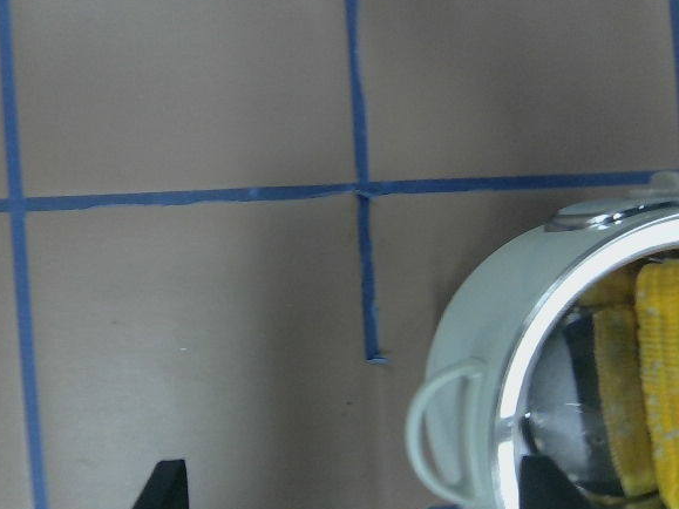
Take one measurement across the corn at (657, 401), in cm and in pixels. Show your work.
Real size ≈ 13.6 cm
Edges: (657, 264), (657, 481)
Size in the image = 481 - 264 = 217 px
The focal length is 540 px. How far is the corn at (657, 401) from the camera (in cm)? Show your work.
Distance = focal length * real size / size in the image = 540 * 13.6 / 217 = 33.8 cm
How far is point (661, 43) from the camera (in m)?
0.398
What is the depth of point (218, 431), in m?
0.390
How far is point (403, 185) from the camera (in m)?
0.392
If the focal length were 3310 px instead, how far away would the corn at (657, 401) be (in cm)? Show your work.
Distance = focal length * real size / size in the image = 3310 * 13.6 / 217 = 207.4 cm
